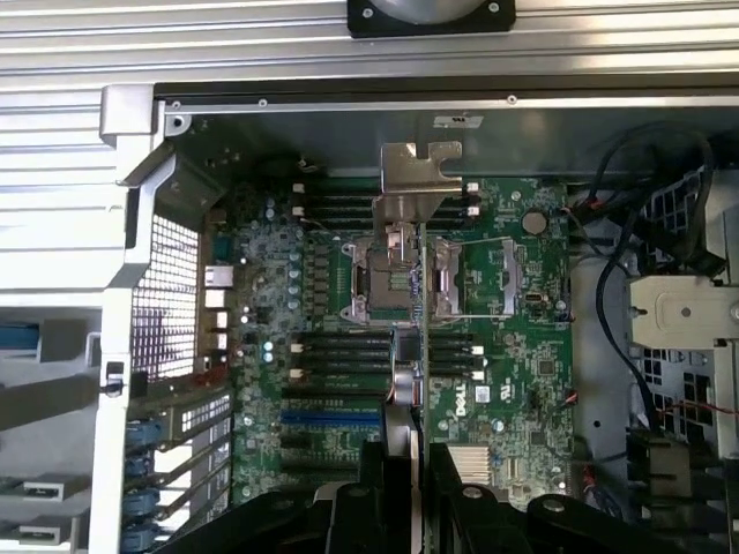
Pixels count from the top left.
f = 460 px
Input: How far away from the viewer does the surface at x=306, y=200 sit?
Output: 39.4 cm.
Input: What's the distance from my viewpoint to the gpu at x=422, y=173?
Output: 12.9 cm.
Input: Quick one: how much further out is the surface at x=84, y=488 than the surface at x=713, y=525?
Output: 12.0 cm.
Input: Please compute the straight-line distance between the surface at x=84, y=488 and the gpu at x=422, y=173.
Output: 44.3 cm.
Input: How far apart, point to point, are the surface at x=601, y=225 and the surface at x=603, y=341?
Output: 9.9 cm.
Input: How far does the camera sit from the surface at x=601, y=225?
Output: 39.1 cm.
